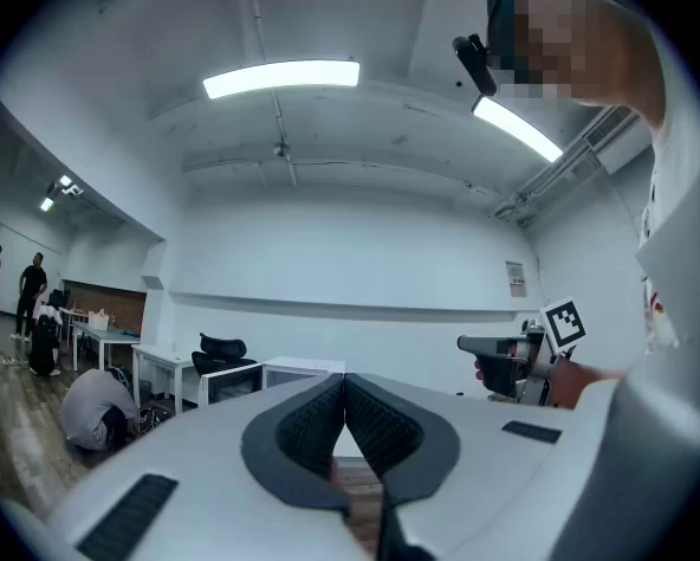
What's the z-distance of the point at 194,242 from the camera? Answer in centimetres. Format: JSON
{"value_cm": 189}
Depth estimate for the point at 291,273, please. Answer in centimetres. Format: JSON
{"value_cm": 190}
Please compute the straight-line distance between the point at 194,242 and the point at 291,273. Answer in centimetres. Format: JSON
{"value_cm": 149}
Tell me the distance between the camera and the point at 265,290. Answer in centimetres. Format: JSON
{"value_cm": 182}
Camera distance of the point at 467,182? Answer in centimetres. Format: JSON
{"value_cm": 193}
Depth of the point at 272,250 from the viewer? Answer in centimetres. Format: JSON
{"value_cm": 196}
